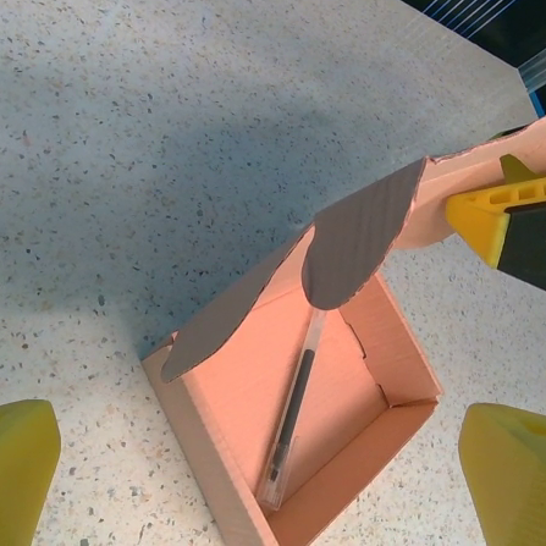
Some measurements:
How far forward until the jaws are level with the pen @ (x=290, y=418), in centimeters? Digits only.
13.0

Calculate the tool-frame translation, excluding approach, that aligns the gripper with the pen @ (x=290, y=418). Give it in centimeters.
right: 1.8, down: 13.3

